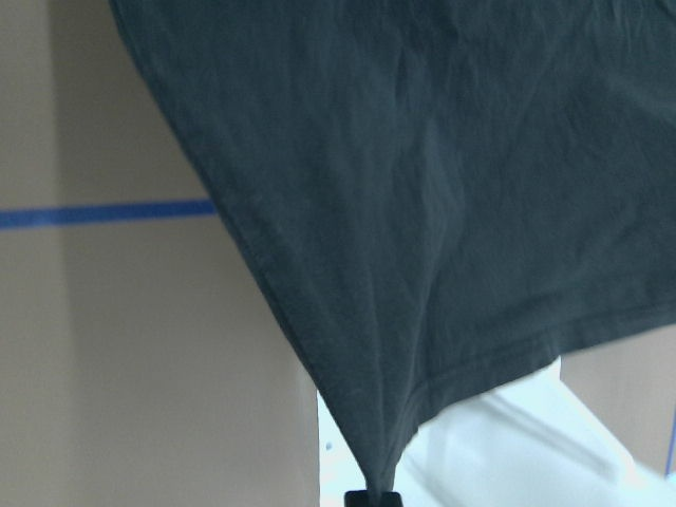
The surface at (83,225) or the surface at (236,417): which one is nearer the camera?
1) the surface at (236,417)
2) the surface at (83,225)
2

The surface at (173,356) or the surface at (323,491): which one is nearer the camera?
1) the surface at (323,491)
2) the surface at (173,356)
2

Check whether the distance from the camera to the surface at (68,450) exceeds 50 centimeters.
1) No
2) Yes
1

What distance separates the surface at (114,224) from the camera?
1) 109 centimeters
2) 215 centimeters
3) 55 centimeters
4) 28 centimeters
4

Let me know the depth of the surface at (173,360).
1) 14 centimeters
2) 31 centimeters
2

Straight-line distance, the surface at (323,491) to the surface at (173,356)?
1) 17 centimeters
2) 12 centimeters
1

